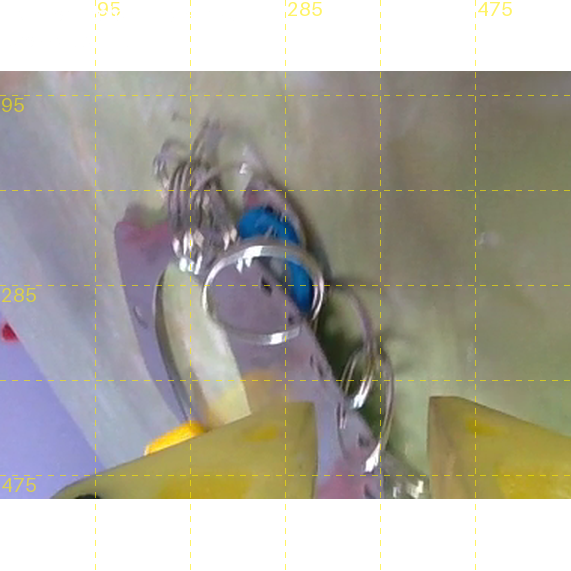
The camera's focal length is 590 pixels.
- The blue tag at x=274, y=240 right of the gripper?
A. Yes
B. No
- B. No
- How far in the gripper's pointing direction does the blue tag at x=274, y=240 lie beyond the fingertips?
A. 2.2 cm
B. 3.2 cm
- B. 3.2 cm
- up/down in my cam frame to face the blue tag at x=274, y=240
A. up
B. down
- A. up
